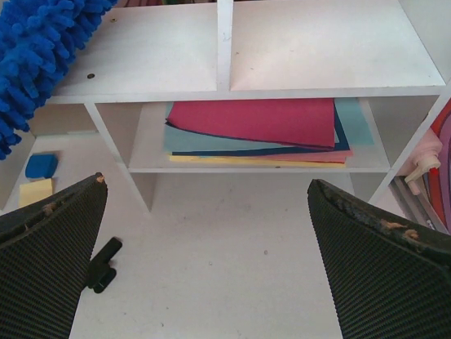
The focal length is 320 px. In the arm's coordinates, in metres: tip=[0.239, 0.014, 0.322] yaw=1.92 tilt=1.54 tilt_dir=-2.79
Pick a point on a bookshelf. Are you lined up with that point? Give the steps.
Bookshelf: at (395, 52)
Spot straight below the gripper: (231, 318)
Offset right in the picture: about 0.167 m
Offset up in the picture: about 0.177 m
Picture right, in the arm's axes = (cos(yaw), sin(yaw)) = (cos(1.92), sin(1.92)) = (-0.342, 0.940)
Picture up, in the arm's axes = (-sin(yaw), cos(yaw)) = (-0.940, -0.342)
Move = offset right * picture right + offset up * picture up = 0.167 * (-0.342, 0.940) + 0.177 * (-0.940, -0.342) = (-0.223, 0.096) m
Goal = tip + move = (0.239, 0.014) + (-0.223, 0.096) = (0.016, 0.110) m
Distance to move = sqrt((-0.223)^2 + 0.096^2) = 0.243 m
Lined up (within 0.02 m)? 0.243 >= 0.02, so no
